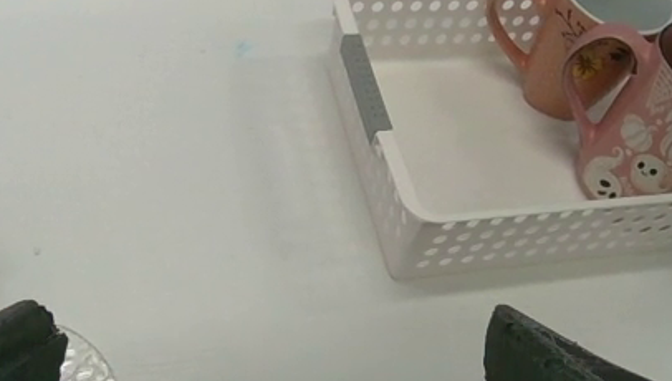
**Taking depth into account, what's the distance between the point at (361, 98) and the point at (40, 123)? (in centimetres)**
21.9 cm

**Estimate how far from the lens the point at (270, 212) is. (in centimetres)**
46.9 cm

**Which is nearer to the camera, would you say: the point at (245, 340) or the point at (201, 116)?**
the point at (245, 340)

**Where along the depth axis is the point at (512, 270), counting from the camera? (in centimetres)**
47.6 cm

**Looking at this photo, what's the depth of the point at (75, 168)? (in centimetres)**
46.1 cm

